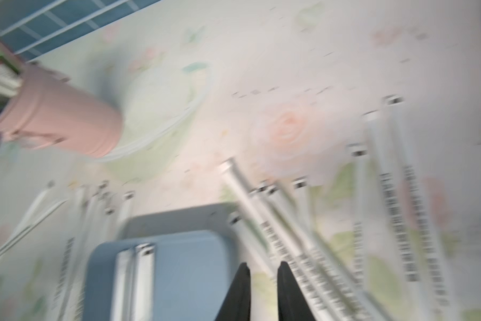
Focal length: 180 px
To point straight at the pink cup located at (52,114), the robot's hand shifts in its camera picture up.
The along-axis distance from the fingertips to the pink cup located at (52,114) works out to 17.5 centimetres.
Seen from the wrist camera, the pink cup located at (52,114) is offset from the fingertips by 27.3 centimetres left.
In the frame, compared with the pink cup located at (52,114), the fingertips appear lower.
